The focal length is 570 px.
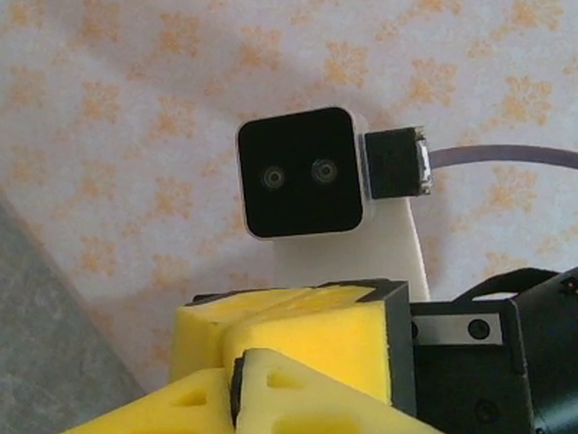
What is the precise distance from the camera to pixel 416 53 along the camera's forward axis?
0.599m

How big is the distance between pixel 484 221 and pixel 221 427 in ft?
1.971

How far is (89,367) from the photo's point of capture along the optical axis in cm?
59.9

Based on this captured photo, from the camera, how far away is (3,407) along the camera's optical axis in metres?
0.469

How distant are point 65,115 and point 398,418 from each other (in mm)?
654

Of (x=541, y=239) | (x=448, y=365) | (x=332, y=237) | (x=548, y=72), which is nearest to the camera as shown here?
(x=448, y=365)

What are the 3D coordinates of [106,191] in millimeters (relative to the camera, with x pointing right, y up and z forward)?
(-219, 31, 661)

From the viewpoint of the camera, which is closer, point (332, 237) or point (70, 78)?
point (332, 237)

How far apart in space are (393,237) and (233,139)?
467 mm

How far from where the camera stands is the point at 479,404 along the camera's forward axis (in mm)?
162

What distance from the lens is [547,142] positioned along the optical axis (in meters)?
0.607

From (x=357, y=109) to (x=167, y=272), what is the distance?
294 millimetres

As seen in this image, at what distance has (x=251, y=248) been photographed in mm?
660

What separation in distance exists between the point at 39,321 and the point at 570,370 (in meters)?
0.506

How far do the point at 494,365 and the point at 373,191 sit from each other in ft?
0.201

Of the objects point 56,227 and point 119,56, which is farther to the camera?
point 56,227

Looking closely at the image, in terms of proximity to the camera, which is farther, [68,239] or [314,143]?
[68,239]

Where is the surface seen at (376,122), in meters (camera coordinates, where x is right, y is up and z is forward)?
(0.094, 0.103, 0.619)

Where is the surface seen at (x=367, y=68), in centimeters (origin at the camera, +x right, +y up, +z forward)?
(8.4, 16.0, 60.7)

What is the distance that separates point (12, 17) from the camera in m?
0.624

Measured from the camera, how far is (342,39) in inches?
23.71

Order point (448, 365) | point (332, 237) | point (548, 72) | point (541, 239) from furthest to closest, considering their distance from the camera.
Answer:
point (541, 239)
point (548, 72)
point (332, 237)
point (448, 365)

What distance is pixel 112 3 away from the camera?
0.612 m
